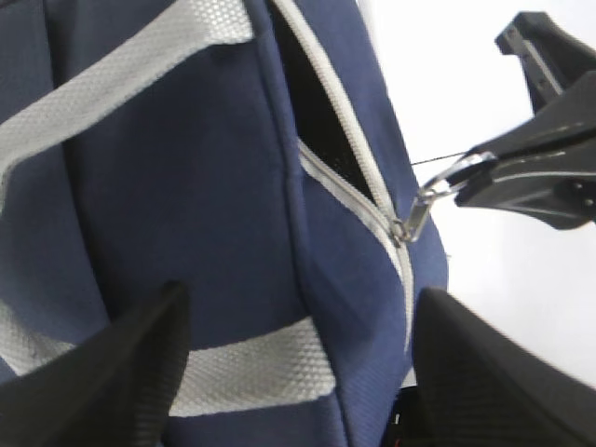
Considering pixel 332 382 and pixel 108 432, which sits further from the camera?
pixel 332 382

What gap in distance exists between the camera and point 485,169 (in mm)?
152

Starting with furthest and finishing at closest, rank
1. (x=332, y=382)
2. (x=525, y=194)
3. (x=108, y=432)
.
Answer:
(x=525, y=194), (x=332, y=382), (x=108, y=432)

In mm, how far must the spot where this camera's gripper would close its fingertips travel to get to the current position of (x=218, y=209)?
41

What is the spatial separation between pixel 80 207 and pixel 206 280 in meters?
0.047

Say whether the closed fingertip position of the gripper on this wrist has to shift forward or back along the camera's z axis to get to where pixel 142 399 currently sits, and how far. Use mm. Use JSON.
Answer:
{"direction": "back", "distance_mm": 44}

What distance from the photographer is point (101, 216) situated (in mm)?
139

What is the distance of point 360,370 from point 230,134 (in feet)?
0.240

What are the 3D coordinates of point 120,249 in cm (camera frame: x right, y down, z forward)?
(-5.3, 1.2, 13.8)

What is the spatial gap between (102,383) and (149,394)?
1.5 centimetres

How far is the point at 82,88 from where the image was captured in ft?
0.443

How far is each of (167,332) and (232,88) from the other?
6.7 centimetres

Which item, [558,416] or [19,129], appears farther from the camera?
[19,129]

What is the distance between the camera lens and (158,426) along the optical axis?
0.091 m

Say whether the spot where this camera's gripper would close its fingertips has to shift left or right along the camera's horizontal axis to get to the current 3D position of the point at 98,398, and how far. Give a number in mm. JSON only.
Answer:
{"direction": "left", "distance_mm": 31}

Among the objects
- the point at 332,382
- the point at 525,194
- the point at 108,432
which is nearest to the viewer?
the point at 108,432

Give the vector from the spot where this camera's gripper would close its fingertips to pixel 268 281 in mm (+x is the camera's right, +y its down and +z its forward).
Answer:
(-10, -12, 3)

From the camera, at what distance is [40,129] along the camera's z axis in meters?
0.137

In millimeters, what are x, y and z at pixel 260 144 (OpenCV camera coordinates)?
(-10, -17, 124)

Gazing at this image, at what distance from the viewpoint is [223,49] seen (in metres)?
0.126

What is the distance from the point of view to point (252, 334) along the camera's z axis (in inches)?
4.87

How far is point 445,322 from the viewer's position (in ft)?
0.320

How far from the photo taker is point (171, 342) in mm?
97

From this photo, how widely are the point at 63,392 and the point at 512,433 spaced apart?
65mm

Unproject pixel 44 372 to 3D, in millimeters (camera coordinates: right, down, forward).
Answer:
(-41, 26, 74)

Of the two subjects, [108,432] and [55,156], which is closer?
[108,432]
